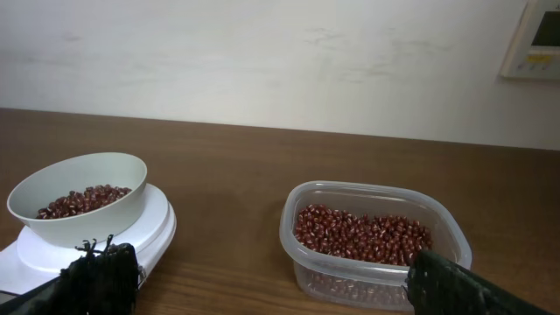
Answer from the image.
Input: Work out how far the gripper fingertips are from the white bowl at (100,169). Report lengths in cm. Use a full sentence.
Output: Measured at the fingertips, my distance to the white bowl at (100,169) is 32.1 centimeters.
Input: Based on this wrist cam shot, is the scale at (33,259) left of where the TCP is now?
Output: yes
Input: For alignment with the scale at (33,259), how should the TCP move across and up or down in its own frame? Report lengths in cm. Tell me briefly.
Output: Move 22.7 centimeters left and 12.3 centimeters down.
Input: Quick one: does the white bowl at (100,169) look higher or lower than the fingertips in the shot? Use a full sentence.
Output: The white bowl at (100,169) is higher in the shot.
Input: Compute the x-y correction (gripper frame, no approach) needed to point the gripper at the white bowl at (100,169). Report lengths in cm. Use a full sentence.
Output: It's 21.3 centimeters left and 8.2 centimeters down in the gripper's frame.
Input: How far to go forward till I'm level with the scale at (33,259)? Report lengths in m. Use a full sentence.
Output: Along the gripper's pointing direction, the scale at (33,259) lies ahead of the fingertips by 0.124 meters.
